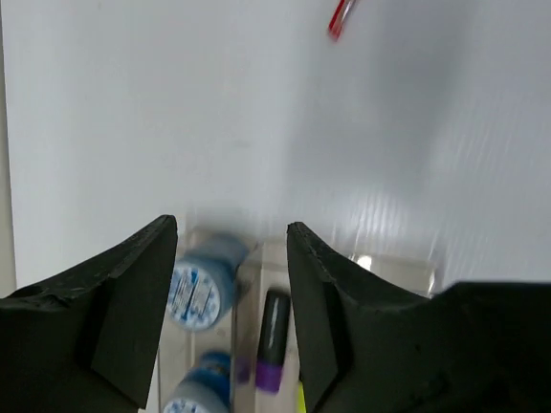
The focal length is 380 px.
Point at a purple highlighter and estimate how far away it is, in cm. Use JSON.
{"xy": [271, 341], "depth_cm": 35.8}
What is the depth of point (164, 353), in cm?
43.3
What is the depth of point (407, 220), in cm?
30.8
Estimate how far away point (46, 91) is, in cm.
42.6
